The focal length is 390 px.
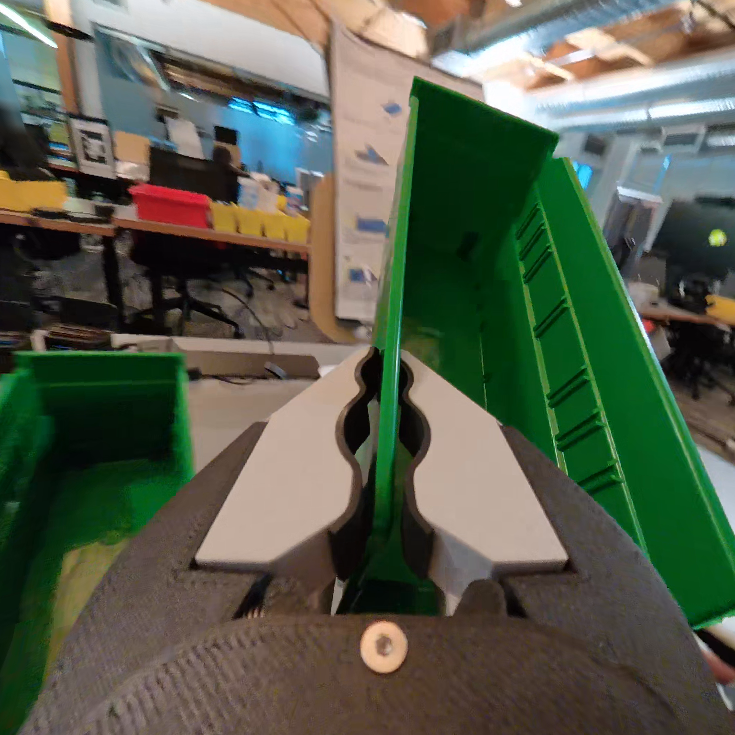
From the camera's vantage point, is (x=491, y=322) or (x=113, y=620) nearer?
(x=113, y=620)

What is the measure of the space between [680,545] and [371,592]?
0.113 m

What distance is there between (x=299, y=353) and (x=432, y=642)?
76.7 cm

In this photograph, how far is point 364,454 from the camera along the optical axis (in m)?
0.131

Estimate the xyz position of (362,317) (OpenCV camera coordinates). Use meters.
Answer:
(-0.004, -0.069, 0.547)

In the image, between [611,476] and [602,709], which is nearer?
[602,709]

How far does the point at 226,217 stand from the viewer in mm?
1726

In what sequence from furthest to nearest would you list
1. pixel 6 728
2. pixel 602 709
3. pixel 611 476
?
pixel 6 728
pixel 611 476
pixel 602 709

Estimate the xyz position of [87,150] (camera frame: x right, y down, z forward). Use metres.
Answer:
(-1.542, -1.200, 2.311)

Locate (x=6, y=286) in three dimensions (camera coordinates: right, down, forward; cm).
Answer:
(-156.1, -35.0, 180.5)

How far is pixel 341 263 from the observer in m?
0.540

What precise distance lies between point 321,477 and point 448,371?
0.185 meters

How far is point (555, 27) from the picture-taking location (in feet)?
11.109

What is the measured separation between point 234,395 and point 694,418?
11.656 feet

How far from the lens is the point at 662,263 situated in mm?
3516

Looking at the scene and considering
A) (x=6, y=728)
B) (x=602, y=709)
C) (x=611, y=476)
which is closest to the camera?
(x=602, y=709)

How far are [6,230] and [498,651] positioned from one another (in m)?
2.040

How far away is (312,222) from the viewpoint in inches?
21.23

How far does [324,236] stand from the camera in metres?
0.542

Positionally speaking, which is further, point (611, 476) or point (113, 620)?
point (611, 476)

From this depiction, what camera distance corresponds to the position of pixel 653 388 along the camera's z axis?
15.7 centimetres

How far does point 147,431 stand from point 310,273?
285mm

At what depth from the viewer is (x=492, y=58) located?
4.351 meters
